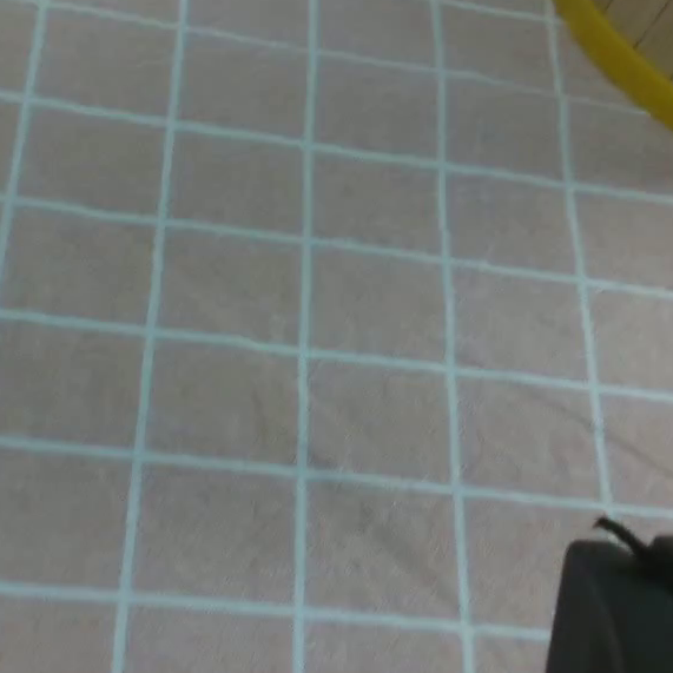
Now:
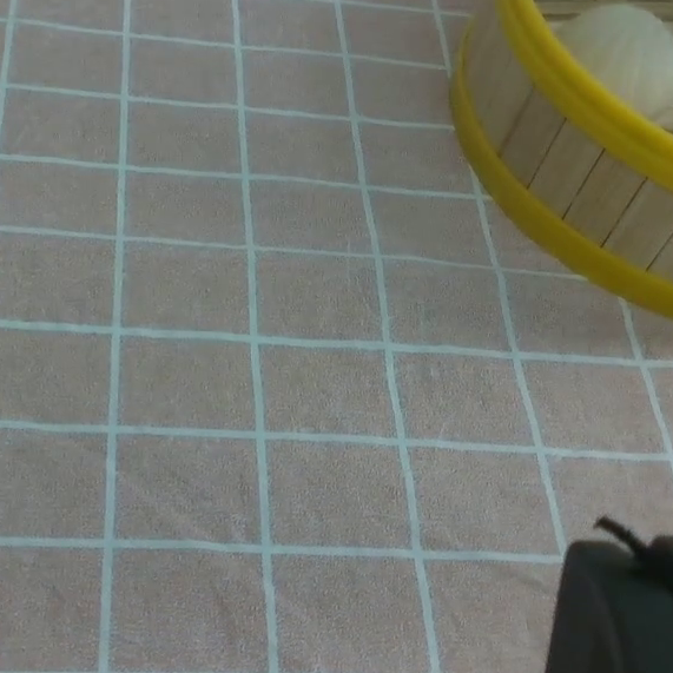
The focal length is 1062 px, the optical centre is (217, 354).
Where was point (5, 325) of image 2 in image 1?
[59, 106]
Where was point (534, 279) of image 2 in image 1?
[596, 110]
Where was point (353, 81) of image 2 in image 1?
out of view
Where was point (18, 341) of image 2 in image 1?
[71, 123]
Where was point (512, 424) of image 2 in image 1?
[555, 253]
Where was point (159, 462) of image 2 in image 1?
[205, 256]
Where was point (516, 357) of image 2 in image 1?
[569, 187]
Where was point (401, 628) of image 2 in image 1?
[426, 434]
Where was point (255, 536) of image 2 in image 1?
[293, 335]
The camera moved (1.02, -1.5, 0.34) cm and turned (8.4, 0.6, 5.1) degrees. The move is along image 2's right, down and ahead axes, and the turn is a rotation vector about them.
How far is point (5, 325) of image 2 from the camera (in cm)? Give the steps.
In image 1: (59, 106)
Lens distortion: small
Corrected for the turn = (59, 106) rotated by (-8.4, -0.6, -5.1) degrees = (37, 280)
Shift in y = 280 − 325 = -45 px
Pixels from centre = 280 − 354 = -74 px
Depth = (focal length × move down − pixels from centre × move ahead) / shift = (1062 × (-1.5) − (-74) × 0.34) / (-45) = (-1593 − (-25.16)) / (-45) = -1567.84 / (-45) = 34.8 cm
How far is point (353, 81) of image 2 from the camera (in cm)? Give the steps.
In image 1: out of view, so can't triangulate
Depth ≈ 45.7 cm
